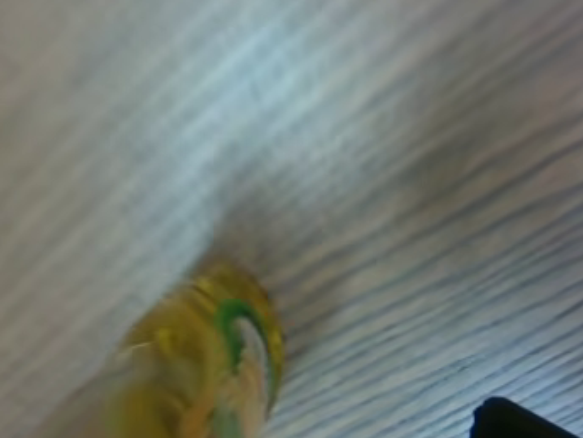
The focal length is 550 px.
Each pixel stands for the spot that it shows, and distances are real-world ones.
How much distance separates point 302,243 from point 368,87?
0.205 feet

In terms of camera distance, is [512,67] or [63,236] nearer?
[512,67]

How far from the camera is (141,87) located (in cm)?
21.1

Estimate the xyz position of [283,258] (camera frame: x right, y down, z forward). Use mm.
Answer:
(-4, 16, 218)

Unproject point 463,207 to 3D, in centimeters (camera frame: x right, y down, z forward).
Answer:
(6.1, -0.4, 20.9)

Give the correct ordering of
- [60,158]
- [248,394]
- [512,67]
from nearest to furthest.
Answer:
[248,394], [512,67], [60,158]

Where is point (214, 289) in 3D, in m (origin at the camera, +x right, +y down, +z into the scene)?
(-0.029, 0.026, 0.202)

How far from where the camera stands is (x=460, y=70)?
0.657ft

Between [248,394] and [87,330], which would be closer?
[248,394]

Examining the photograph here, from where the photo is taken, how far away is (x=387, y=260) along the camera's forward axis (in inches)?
8.44

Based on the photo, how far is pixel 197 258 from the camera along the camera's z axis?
22.1 centimetres

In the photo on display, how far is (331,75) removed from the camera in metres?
0.204

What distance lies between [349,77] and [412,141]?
3.2 centimetres

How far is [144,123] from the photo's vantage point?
0.213 metres

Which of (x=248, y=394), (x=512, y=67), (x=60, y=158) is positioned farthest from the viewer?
(x=60, y=158)

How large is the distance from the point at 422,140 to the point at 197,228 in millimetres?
91

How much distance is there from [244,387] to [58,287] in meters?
0.105

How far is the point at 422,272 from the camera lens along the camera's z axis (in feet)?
0.703

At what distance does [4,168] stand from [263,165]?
0.372ft

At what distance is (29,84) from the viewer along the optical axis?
215 millimetres

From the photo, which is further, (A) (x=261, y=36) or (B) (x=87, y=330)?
(B) (x=87, y=330)

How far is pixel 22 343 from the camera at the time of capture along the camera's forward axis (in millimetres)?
236
